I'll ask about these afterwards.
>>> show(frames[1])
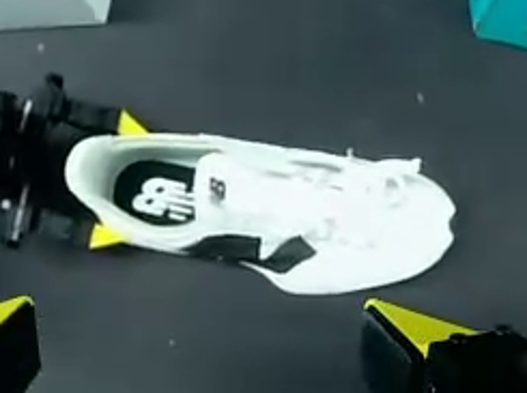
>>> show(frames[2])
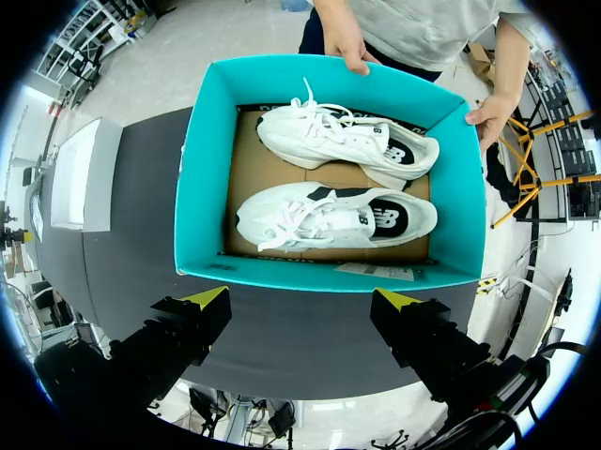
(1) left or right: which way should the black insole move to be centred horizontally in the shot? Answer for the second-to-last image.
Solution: right
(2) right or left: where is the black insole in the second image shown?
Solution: right
